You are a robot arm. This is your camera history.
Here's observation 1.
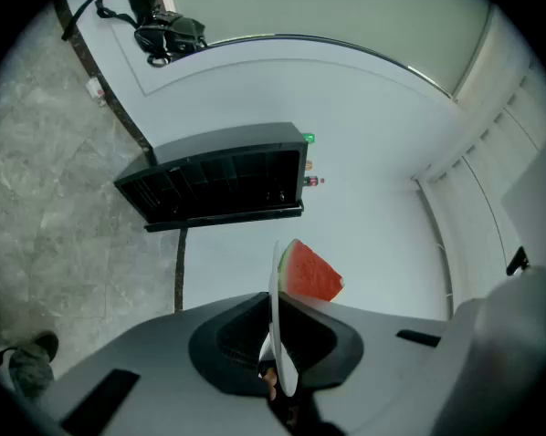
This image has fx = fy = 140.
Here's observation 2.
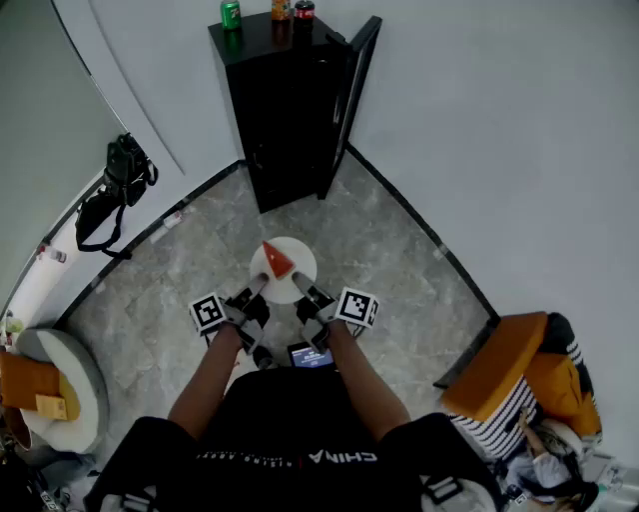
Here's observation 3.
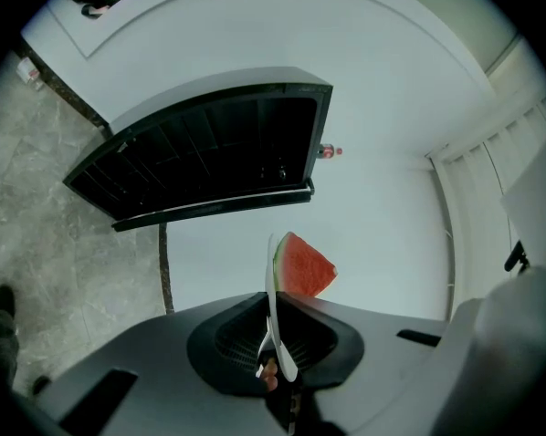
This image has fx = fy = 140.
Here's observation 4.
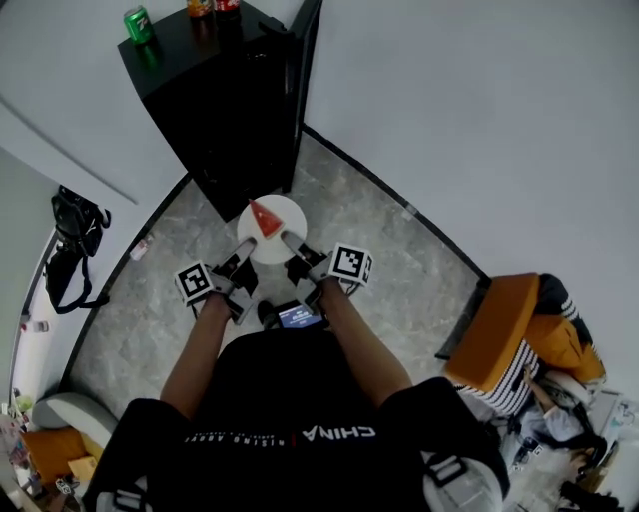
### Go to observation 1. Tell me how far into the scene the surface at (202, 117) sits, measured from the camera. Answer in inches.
around 25.9in

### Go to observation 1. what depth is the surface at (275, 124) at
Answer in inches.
around 28.5in

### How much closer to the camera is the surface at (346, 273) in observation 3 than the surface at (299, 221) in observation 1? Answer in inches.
13.2in

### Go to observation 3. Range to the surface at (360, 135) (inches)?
around 28.9in

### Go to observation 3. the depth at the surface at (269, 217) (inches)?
around 36.1in

